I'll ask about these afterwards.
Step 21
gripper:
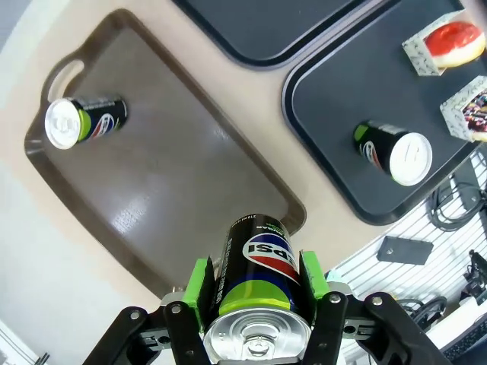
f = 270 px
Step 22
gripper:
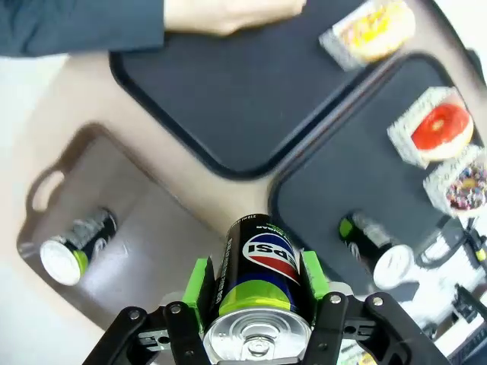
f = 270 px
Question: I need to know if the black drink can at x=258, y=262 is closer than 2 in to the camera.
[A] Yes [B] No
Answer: B

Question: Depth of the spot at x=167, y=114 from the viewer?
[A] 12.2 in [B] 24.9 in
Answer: A

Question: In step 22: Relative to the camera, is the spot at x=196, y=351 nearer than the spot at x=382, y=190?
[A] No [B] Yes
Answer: B

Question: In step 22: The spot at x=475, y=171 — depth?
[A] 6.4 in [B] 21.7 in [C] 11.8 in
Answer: C

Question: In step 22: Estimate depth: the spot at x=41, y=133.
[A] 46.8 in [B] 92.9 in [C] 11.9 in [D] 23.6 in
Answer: C

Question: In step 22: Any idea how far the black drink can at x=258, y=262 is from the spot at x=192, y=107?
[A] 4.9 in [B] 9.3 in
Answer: B

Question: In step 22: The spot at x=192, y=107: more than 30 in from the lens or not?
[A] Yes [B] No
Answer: B

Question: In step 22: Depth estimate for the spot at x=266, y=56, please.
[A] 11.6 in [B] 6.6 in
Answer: A

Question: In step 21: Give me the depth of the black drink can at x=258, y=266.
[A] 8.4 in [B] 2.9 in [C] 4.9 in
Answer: C

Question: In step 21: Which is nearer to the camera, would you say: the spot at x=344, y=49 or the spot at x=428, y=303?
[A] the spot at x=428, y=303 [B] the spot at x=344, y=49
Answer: B

